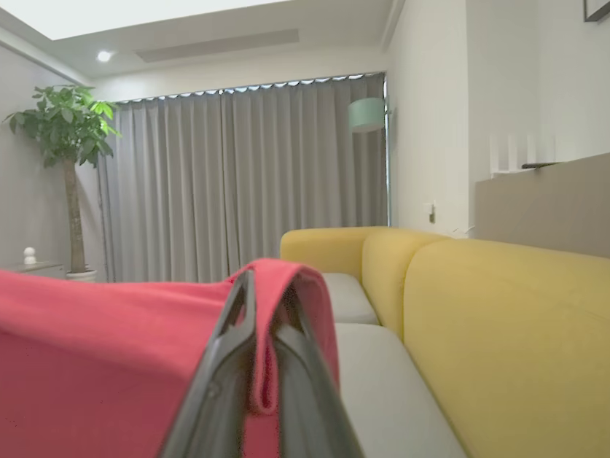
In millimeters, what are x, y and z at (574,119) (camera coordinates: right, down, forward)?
(914, -369, 1341)

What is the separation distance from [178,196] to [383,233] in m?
2.30

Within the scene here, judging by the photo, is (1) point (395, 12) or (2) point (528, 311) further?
(1) point (395, 12)

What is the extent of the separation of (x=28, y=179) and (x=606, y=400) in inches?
136.78

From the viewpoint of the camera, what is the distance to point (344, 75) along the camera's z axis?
3445 millimetres

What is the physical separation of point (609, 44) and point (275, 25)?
2.43 metres

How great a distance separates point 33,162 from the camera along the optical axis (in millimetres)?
2734

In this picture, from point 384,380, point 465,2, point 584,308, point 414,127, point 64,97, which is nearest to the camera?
point 584,308

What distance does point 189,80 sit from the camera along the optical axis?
137.94 inches

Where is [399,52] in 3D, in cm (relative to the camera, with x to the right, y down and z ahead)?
(68.8, -131.1, 284.6)

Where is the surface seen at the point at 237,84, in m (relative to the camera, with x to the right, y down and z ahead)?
(-0.655, -1.389, 3.485)

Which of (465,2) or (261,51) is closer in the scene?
(465,2)

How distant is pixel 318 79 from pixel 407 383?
313.4 centimetres

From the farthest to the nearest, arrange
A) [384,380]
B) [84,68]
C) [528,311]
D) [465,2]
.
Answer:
[84,68] → [465,2] → [384,380] → [528,311]

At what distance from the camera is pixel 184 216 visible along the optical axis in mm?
3562

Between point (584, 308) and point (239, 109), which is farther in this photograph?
point (239, 109)

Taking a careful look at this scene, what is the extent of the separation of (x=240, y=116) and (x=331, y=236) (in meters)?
1.66

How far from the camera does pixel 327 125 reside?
348.7 cm

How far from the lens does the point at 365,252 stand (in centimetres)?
236.3

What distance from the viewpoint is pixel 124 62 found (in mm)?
3347

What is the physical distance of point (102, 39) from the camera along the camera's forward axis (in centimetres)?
293.9

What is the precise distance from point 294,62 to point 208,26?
86.3cm

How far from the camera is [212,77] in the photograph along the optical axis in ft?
11.46
